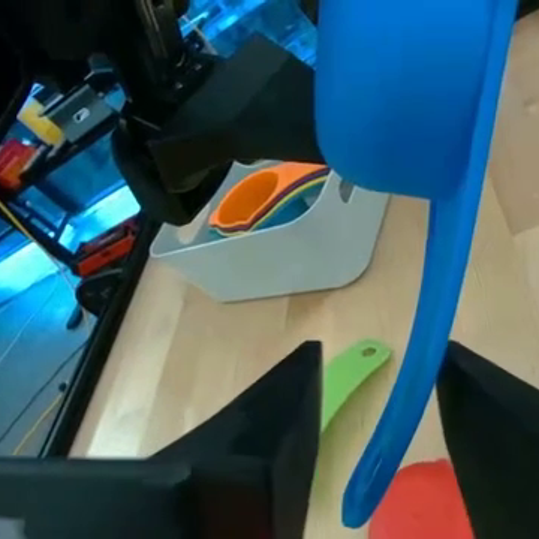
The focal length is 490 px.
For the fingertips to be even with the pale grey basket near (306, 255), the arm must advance 25cm.
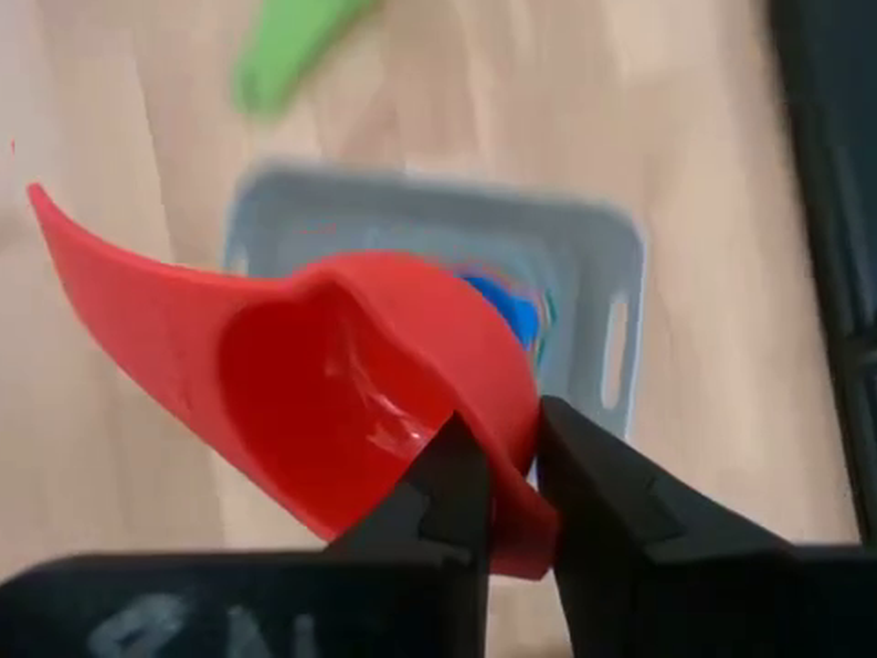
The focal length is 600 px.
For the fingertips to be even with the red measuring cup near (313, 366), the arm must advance 2cm.
